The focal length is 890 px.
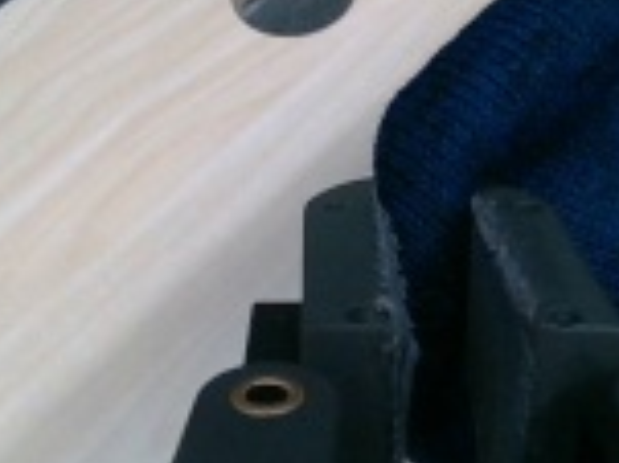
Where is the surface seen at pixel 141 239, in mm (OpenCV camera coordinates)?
(-57, 3, 305)

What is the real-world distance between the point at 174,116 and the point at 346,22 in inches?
3.03

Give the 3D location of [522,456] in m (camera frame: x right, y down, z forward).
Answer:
(0.018, 0.019, 0.077)

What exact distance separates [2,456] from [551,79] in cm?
22.7

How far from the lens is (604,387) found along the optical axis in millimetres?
73

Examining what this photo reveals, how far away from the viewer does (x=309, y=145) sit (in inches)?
12.51

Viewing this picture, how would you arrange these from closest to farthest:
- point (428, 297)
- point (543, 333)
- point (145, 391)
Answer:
1. point (543, 333)
2. point (428, 297)
3. point (145, 391)

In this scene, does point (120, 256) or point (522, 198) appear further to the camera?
point (120, 256)

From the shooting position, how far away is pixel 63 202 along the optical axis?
31.5 centimetres

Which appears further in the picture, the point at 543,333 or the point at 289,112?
the point at 289,112

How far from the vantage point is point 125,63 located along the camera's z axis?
34.5 cm

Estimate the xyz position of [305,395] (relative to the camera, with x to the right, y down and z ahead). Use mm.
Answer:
(0, 13, 72)

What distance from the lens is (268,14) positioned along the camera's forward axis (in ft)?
1.185

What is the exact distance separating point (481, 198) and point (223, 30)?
270 mm

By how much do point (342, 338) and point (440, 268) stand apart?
0.023 metres

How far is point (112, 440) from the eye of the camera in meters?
0.271

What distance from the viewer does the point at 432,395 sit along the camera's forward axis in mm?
103

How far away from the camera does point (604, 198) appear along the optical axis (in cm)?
10.1

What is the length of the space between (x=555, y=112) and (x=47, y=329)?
0.742 ft

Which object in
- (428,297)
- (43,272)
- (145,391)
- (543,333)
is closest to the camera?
(543,333)

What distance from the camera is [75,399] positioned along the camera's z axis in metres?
0.279

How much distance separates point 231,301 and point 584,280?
217mm

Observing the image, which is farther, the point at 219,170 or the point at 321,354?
the point at 219,170
